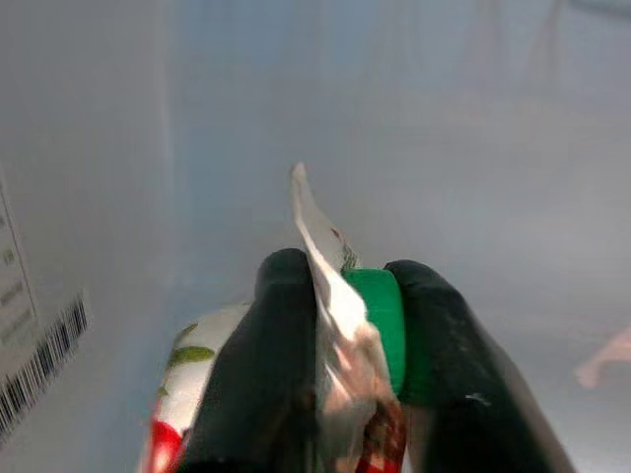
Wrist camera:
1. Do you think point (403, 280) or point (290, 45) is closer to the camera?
Point (403, 280)
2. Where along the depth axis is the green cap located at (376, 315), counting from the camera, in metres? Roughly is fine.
0.07 m
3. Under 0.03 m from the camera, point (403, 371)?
No
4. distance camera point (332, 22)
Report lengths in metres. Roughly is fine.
0.15 m
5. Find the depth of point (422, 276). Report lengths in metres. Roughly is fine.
0.08 m
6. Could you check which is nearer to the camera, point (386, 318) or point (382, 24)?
Point (386, 318)
